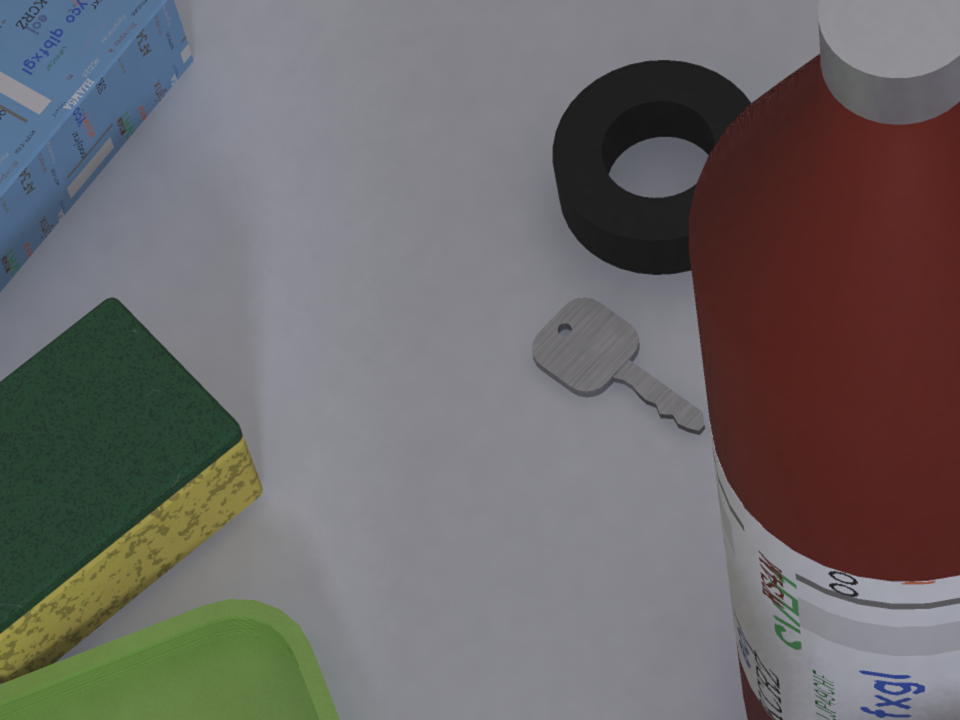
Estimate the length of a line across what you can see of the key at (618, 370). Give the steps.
Real size ~ 5.5 cm
Endpoints: (549, 321), (702, 430)
Apparent size = sqrt((702 - 549)**2 + (430 - 321)**2) = 188 px
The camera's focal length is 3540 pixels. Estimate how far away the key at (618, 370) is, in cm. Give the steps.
Distance = focal length * real size / apparent size = 3540 * 5.5 / 188 = 103.6 cm
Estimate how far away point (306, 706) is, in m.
0.942
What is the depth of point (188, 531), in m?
0.960
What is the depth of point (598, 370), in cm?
98.0
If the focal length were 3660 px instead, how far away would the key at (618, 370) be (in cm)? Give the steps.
Distance = focal length * real size / apparent size = 3660 * 5.5 / 188 = 107.1 cm
